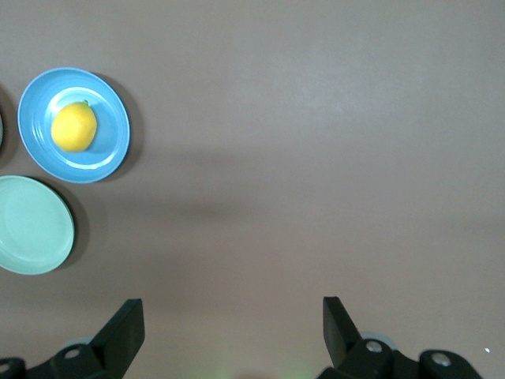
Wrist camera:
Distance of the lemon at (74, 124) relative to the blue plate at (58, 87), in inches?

Somewhere around 3.7 in.

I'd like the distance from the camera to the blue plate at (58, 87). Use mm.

The depth is 532 mm.

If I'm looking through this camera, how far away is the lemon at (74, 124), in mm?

About 498 mm.

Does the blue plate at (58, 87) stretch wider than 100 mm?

yes

